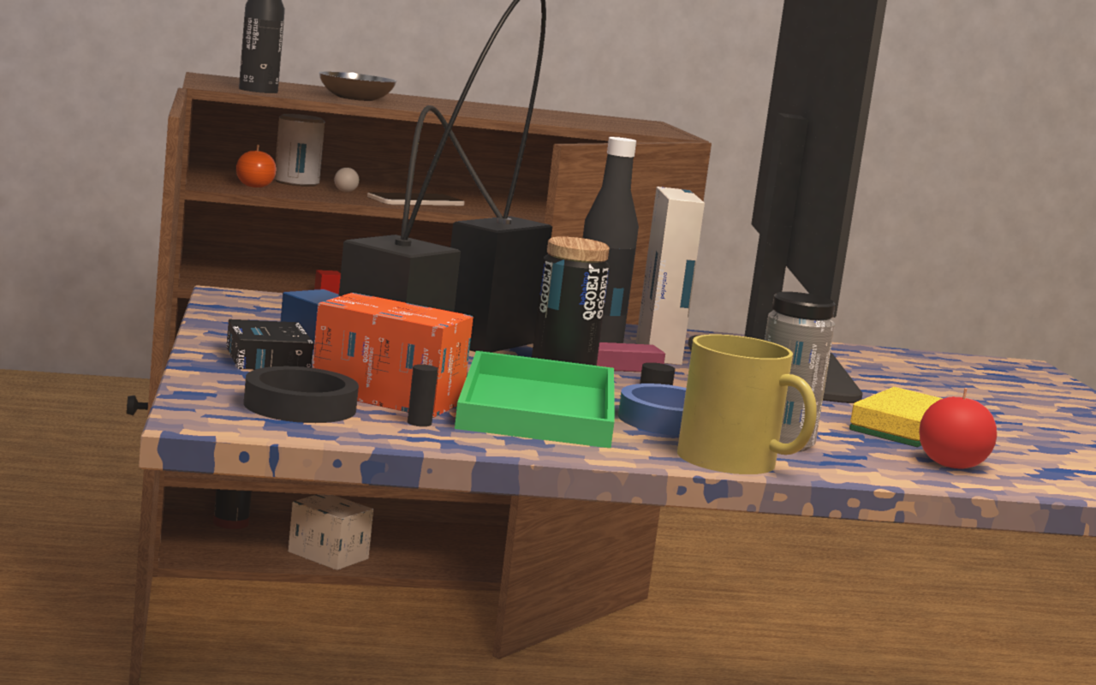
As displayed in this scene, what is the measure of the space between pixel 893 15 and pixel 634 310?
5.541ft

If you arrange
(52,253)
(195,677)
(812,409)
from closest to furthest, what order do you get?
(812,409)
(195,677)
(52,253)

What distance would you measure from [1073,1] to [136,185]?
226.5 cm

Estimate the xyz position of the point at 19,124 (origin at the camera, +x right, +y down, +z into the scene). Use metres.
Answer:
(-1.157, -0.477, 3.641)

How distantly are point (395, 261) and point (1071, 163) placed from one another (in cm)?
294.6

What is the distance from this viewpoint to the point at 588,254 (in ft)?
5.449

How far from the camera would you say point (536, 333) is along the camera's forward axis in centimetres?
169.7

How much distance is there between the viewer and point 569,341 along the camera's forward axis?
1676 mm

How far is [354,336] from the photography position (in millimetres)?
1501

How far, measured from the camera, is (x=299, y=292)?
1.714 metres

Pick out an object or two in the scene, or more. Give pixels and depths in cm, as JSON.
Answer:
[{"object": "jar", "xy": [571, 300], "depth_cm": 166.7}, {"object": "cylinder", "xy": [422, 395], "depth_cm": 144.9}]

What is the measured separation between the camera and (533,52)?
381.7 centimetres

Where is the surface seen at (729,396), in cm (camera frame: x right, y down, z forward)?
(15.5, 4.6, 141.6)

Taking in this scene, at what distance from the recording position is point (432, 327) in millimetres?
1472

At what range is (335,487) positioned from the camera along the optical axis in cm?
269.6

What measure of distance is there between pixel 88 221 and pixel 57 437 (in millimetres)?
608

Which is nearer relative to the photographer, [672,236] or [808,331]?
[808,331]

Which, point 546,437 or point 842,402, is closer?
point 546,437
